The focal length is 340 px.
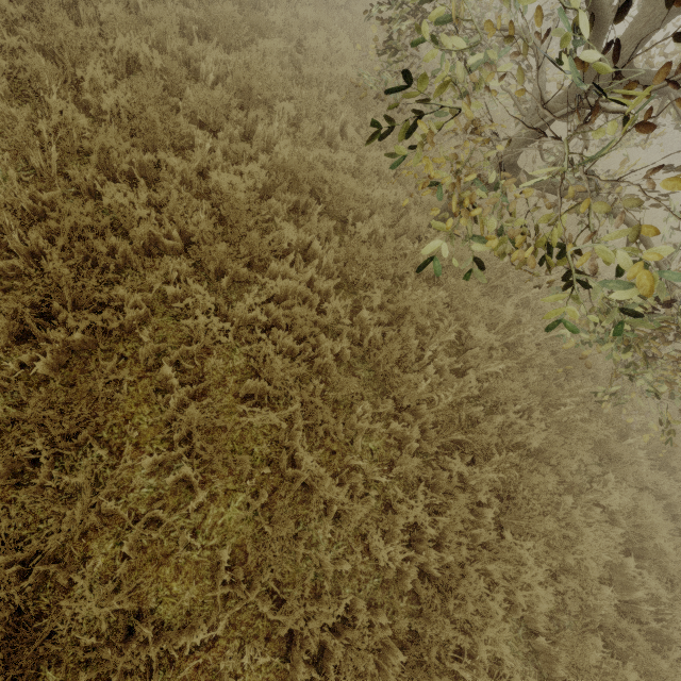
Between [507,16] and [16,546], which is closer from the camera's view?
[16,546]

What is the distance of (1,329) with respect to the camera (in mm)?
3055

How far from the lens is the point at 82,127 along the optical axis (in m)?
4.17

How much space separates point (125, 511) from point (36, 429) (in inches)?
39.9

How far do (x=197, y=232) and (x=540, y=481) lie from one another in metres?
5.25

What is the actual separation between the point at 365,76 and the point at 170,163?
3632 mm

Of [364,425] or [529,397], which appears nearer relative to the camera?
[364,425]

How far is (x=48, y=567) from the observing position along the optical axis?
8.21ft

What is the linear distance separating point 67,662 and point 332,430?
2.80m

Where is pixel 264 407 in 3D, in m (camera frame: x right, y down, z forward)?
(-0.80, 0.70, 3.59)

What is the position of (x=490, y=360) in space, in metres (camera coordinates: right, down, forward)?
(2.23, 0.29, 5.07)

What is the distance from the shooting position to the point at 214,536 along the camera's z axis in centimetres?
321

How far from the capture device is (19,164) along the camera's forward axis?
13.4 feet

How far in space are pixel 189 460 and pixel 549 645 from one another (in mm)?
4357

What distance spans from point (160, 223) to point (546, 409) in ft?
20.3

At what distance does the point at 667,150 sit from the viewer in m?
14.8

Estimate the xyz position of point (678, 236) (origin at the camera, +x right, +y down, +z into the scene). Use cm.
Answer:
(1086, -333, 1095)

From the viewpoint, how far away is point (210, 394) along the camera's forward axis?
3.76 meters

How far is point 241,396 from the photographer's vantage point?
12.7 ft

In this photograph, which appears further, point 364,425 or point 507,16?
point 507,16

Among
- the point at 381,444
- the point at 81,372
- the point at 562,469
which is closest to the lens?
the point at 81,372

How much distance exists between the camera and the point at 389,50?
19.0 feet

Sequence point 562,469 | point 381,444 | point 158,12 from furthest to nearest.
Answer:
point 158,12, point 562,469, point 381,444
